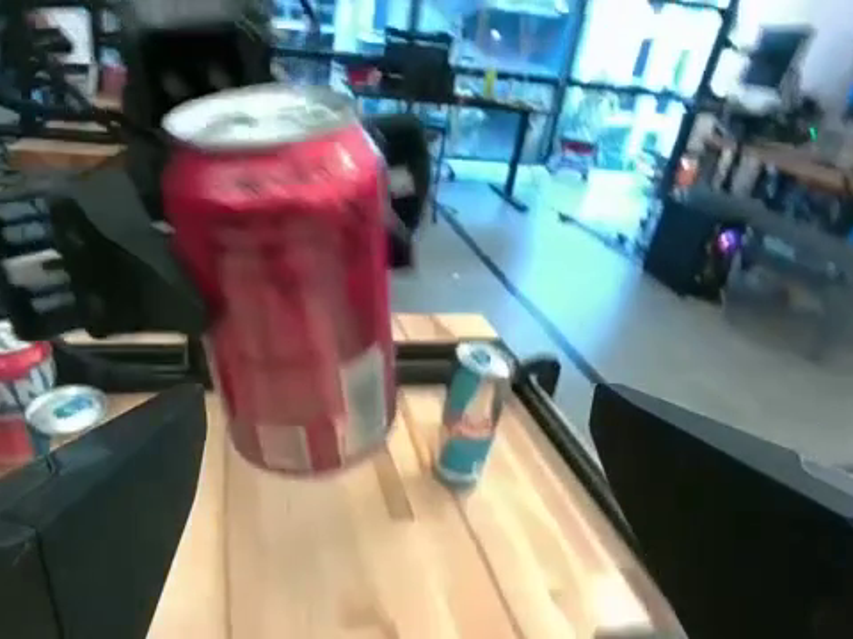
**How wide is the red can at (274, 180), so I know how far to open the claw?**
Close to 5.3 centimetres.

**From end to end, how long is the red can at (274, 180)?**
I make the red can at (274, 180) about 12.1 centimetres.

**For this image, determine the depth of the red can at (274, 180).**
It's about 14.5 centimetres away.

